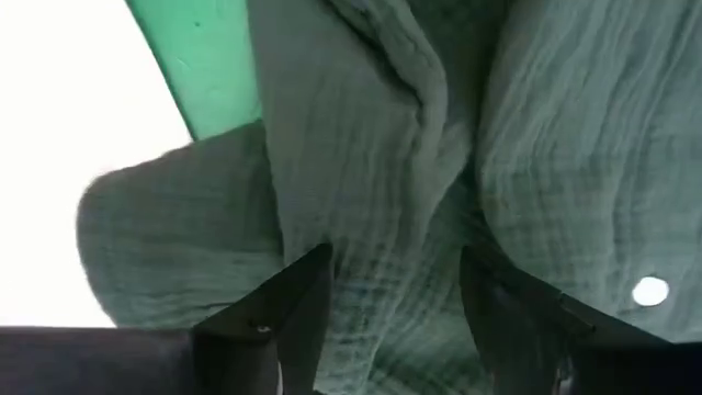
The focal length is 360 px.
Give the depth of the spot at column 0, row 252 relative to the camera.
about 11.7 centimeters
Depth reading at the spot at column 346, row 173?
about 10.8 centimeters
How far does the spot at column 180, row 187 sit from the spot at column 359, row 318?
about 7.2 centimeters
